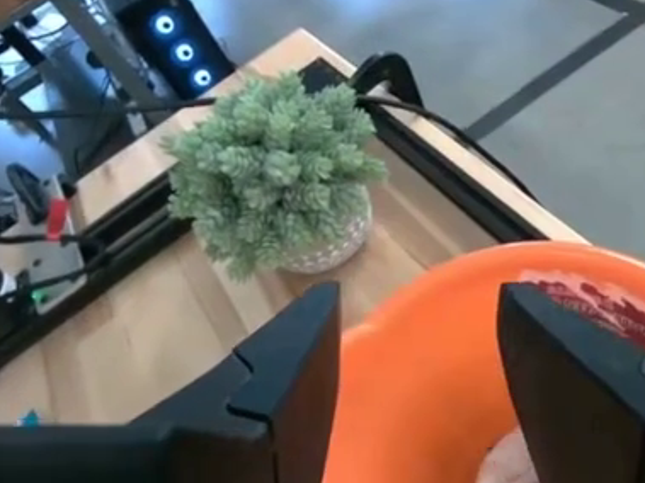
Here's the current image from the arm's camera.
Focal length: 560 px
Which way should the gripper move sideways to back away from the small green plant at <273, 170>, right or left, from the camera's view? right
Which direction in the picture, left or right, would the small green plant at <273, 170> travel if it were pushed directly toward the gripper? right
